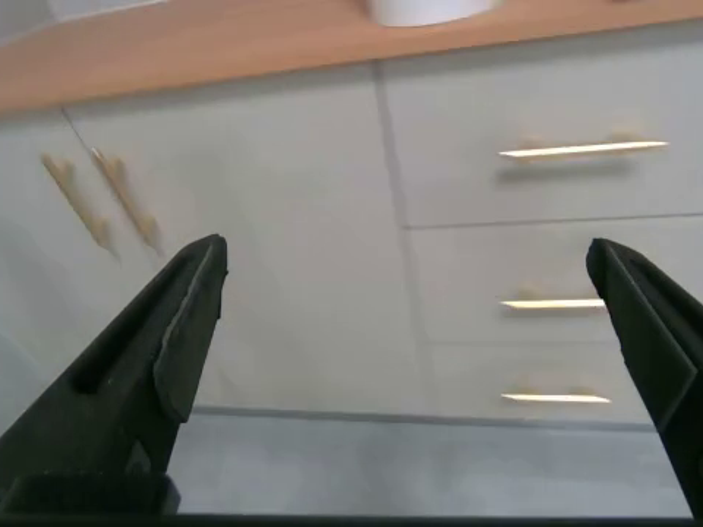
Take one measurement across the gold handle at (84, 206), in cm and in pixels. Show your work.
Real size ≈ 13.7 cm
Edges: (56, 162), (109, 244)
Apparent size = √((109 - 56)² + (244 - 162)²) = 98 px
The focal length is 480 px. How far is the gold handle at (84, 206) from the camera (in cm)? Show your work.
Distance = focal length × real size / apparent size = 480 × 13.7 / 98 = 67.1 cm
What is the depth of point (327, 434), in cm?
103.7
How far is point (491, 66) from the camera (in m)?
0.49
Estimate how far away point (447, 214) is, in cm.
61.7
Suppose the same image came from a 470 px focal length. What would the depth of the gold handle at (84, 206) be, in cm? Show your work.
Distance = focal length × real size / apparent size = 470 × 13.7 / 98 = 65.7 cm
